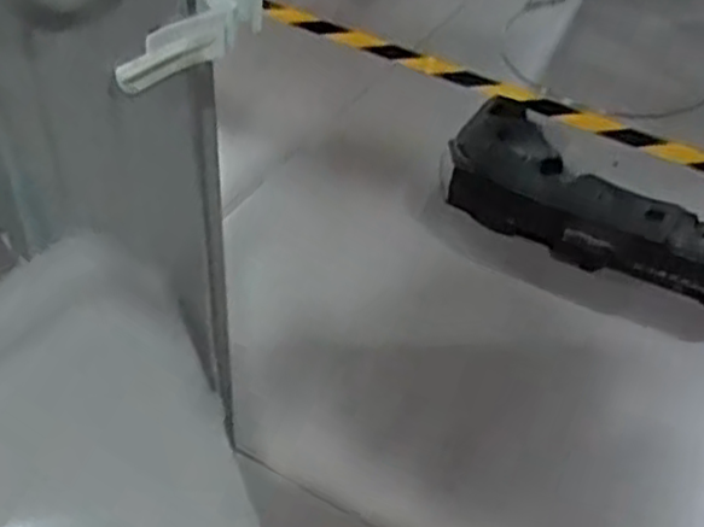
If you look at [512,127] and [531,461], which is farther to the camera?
[512,127]

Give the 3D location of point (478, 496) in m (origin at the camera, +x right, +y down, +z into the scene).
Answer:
(0.127, 0.234, 0.872)

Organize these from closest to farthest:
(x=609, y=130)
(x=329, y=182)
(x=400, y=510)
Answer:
(x=400, y=510) → (x=329, y=182) → (x=609, y=130)

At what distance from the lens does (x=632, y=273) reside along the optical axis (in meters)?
1.08

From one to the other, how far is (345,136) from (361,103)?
60mm

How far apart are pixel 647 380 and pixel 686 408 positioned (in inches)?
2.10

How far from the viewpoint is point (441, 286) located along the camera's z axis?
1094 millimetres

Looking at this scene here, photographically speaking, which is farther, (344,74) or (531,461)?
(344,74)

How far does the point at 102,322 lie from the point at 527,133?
0.98m

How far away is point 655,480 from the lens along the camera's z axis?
91.2 centimetres

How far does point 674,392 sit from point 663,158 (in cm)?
45.6

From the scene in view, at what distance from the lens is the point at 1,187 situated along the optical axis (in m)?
0.30

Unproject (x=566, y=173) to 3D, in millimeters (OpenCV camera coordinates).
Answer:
(276, -116, 1112)

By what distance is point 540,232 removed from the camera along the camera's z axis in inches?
43.07

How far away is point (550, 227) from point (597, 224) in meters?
0.06

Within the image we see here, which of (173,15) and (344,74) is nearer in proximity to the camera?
(173,15)

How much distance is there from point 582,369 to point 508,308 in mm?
122

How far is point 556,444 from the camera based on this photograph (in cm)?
93.8

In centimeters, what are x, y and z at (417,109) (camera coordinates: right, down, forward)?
(10.4, -24.7, 138.8)

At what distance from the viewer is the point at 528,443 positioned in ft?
3.06

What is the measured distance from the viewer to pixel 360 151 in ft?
4.64

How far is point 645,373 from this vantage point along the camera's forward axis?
1015 mm

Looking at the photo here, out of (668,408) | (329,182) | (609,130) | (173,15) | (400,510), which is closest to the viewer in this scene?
(173,15)
